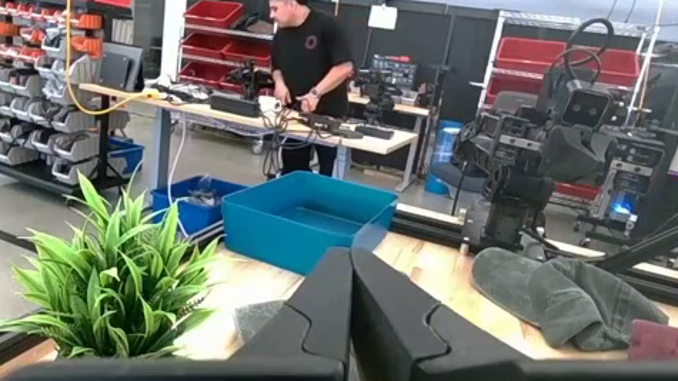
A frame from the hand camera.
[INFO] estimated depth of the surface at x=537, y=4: 14 feet.
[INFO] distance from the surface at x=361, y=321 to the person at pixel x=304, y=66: 8 feet.
